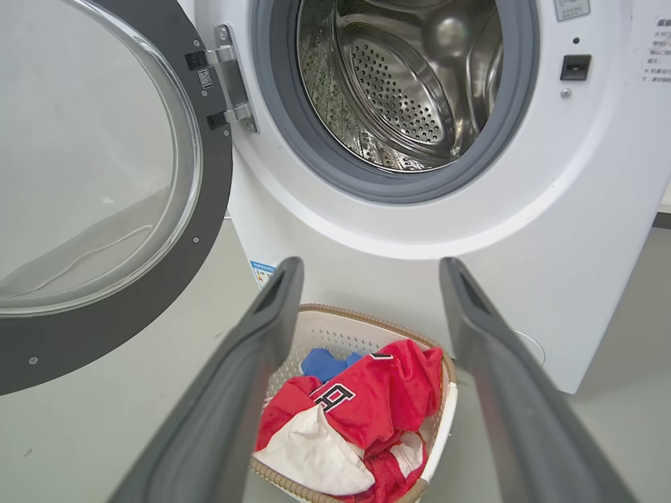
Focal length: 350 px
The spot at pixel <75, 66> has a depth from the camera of thirty-eight centimetres.
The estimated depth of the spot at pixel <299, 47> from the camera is forty-eight centimetres.
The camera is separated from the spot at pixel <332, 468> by forty-three centimetres.
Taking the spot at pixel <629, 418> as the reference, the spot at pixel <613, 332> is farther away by twelve centimetres.
